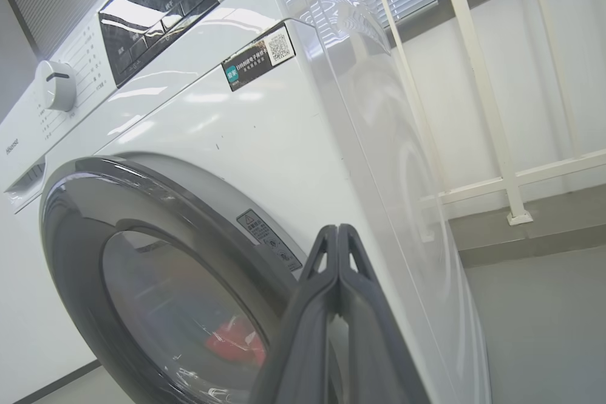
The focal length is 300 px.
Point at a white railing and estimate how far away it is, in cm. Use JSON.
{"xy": [486, 87], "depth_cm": 82.9}
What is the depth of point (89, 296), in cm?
42.9
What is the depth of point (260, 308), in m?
0.252
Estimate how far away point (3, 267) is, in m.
1.259
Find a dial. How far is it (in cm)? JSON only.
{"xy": [54, 84], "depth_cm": 31.8}
